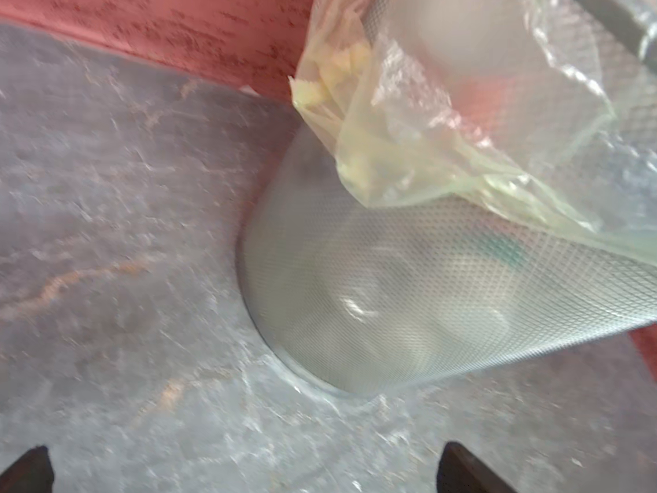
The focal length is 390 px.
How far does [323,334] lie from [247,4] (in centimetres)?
35.4

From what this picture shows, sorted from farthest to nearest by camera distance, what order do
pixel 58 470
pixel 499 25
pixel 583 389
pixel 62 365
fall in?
pixel 583 389
pixel 62 365
pixel 58 470
pixel 499 25

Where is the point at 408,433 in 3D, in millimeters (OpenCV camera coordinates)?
(67, 156, 375)

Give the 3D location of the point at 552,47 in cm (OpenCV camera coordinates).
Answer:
(6.5, -5.6, 13.4)

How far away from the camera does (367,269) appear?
254 millimetres

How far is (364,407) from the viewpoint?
36.0 cm

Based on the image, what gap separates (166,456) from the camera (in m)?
0.247

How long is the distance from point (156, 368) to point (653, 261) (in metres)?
0.271

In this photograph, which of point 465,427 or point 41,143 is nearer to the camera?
point 41,143

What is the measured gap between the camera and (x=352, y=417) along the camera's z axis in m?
0.348

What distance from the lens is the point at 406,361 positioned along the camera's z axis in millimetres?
290

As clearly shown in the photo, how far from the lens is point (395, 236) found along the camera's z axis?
233 mm

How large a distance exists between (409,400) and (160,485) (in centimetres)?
24.1

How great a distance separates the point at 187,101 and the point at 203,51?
0.080m

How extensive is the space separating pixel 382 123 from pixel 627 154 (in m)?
0.074

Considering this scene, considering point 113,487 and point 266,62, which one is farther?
point 266,62

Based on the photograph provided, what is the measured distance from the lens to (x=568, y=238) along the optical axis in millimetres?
166

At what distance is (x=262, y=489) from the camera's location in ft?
0.902

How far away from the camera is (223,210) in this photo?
376mm

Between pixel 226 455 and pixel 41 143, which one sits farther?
pixel 41 143

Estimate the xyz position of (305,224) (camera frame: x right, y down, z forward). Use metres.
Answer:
(-0.018, -0.014, 0.271)

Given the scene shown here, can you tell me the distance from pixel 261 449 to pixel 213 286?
0.127m

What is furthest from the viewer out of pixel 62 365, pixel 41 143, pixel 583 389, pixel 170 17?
pixel 583 389
